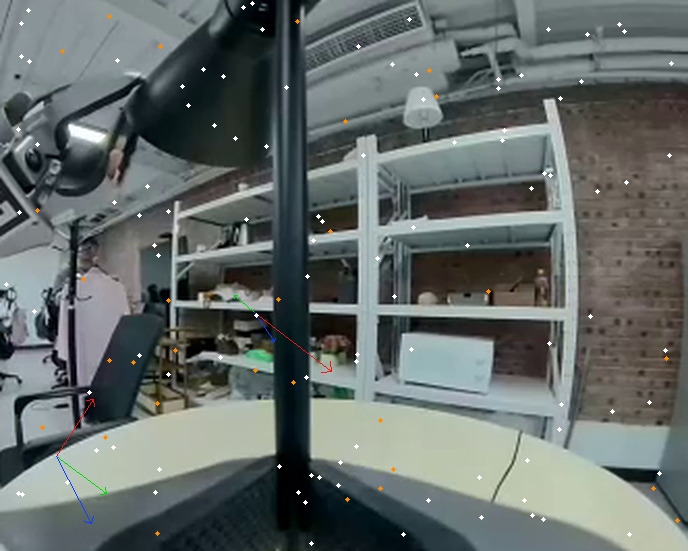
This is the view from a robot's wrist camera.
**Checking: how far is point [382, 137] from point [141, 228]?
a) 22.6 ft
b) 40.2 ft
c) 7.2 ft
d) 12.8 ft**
d)

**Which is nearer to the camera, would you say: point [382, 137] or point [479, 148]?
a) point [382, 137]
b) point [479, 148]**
b)

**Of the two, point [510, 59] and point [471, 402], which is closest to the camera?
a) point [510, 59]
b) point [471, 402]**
b)

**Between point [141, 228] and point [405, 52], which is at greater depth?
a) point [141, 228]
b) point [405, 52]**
a)

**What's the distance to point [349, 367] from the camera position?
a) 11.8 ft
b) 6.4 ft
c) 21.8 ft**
b)

